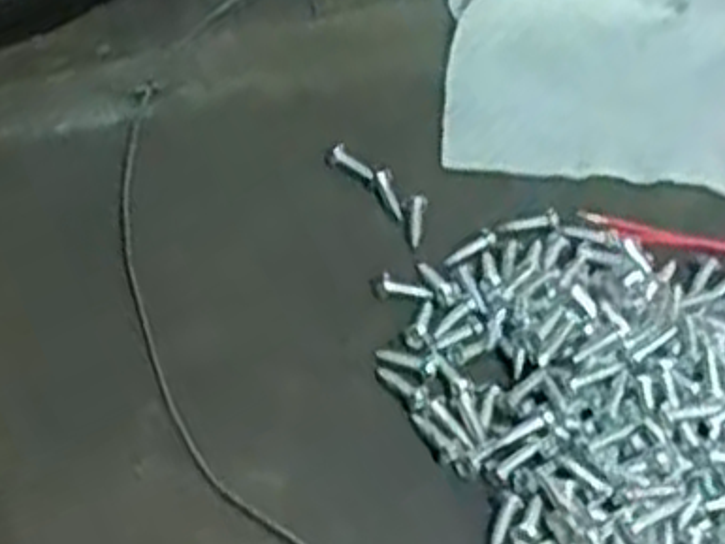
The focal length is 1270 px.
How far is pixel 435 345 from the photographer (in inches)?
11.43

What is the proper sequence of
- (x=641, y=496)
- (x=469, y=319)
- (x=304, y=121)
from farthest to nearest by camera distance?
(x=304, y=121)
(x=469, y=319)
(x=641, y=496)

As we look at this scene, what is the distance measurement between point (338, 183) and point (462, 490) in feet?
0.311

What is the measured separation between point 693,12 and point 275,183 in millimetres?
139

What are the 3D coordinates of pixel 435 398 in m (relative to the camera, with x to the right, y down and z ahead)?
(0.016, 0.028, 0.279)

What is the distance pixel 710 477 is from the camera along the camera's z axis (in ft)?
0.861

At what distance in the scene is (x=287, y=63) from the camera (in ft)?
1.188

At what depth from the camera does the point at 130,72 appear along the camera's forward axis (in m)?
0.347

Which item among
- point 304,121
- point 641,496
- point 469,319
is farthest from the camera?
point 304,121

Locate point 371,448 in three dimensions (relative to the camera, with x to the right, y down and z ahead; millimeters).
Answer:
(2, 38, 269)

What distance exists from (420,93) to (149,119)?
0.246 feet

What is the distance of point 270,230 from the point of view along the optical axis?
31.6cm

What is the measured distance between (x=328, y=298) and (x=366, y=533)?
63 millimetres

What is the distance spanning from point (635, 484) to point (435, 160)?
10.9cm

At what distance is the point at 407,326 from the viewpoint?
0.293 meters

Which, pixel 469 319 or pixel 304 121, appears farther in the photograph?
pixel 304 121

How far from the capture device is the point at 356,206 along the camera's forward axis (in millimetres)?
322

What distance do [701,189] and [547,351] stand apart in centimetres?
7.6

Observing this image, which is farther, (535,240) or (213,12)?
(213,12)

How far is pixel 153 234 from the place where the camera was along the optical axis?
1.014ft

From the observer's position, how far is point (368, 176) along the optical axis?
0.327m

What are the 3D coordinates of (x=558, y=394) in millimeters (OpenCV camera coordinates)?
(42, 27, 280)

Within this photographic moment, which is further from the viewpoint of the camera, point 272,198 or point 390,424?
point 272,198
